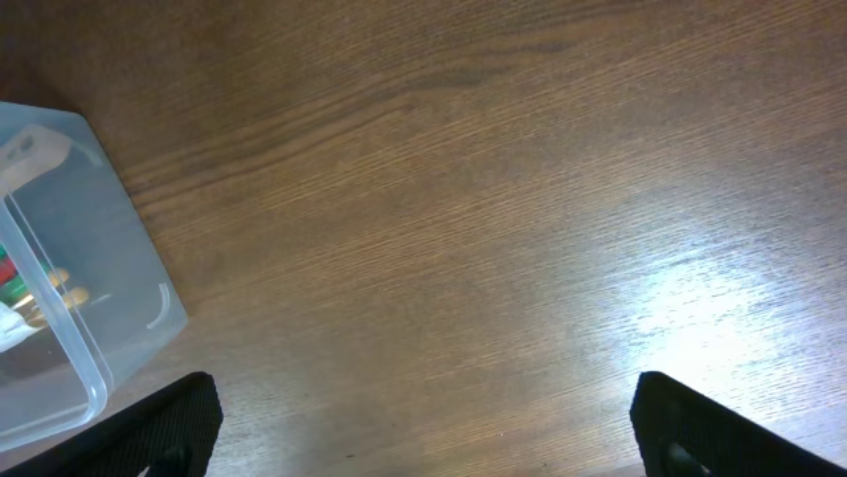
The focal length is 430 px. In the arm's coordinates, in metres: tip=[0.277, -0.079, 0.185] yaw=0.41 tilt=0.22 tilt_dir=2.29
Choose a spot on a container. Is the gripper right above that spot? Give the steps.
Container: pixel (98, 317)
Where the gripper would land: (441, 225)
Error right in the picture ≈ -0.188 m
Error up in the picture ≈ -0.041 m
Picture right, in the arm's axes = (cos(yaw), sin(yaw)) = (cos(0.41), sin(0.41)) = (0.917, 0.399)
Picture up, in the arm's axes = (-sin(yaw), cos(yaw)) = (-0.399, 0.917)
Move = error right * picture right + error up * picture up = -0.188 * (0.917, 0.399) + (-0.041) * (-0.399, 0.917) = (-0.156, -0.113) m
Target = tip + move = (0.277, -0.079) + (-0.156, -0.113) = (0.121, -0.192) m
Distance to move = sqrt((-0.156)^2 + (-0.113)^2) = 0.193 m
Lined up (within 0.02 m)? 0.193 >= 0.02, so no
